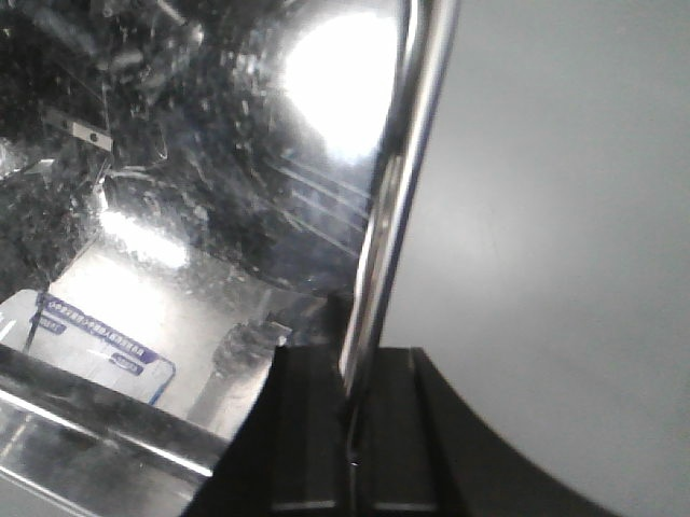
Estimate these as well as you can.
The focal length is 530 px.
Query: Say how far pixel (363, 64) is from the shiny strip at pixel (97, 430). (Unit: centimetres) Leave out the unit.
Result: 16.9
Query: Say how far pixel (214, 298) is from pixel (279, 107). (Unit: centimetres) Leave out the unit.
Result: 7.1
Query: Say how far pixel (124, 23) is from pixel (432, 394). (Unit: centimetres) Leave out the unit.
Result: 14.1
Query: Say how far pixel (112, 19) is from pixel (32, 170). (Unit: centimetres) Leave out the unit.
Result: 6.3
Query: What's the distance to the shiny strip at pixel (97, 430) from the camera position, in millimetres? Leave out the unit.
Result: 207
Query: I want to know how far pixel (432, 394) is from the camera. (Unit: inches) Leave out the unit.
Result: 3.6
